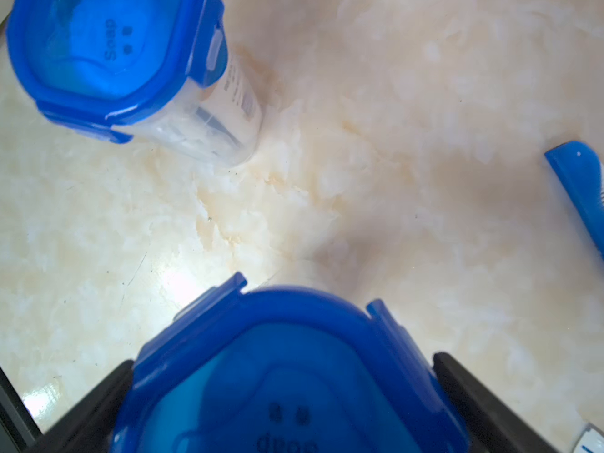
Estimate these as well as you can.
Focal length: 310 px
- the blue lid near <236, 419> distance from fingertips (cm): 2.9
